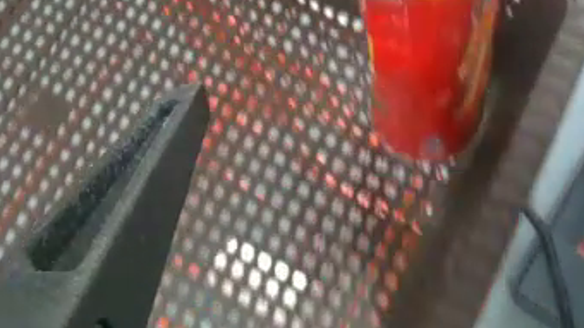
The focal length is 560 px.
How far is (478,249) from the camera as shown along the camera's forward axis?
22.3cm

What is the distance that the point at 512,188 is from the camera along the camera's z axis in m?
0.23

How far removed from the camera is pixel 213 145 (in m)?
0.35

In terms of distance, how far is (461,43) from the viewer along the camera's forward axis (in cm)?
19.0

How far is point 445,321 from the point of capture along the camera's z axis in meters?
0.22

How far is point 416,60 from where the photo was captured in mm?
200

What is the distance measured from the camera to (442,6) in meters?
0.17

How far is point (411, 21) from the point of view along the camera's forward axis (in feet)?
0.58

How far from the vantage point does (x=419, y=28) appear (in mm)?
178
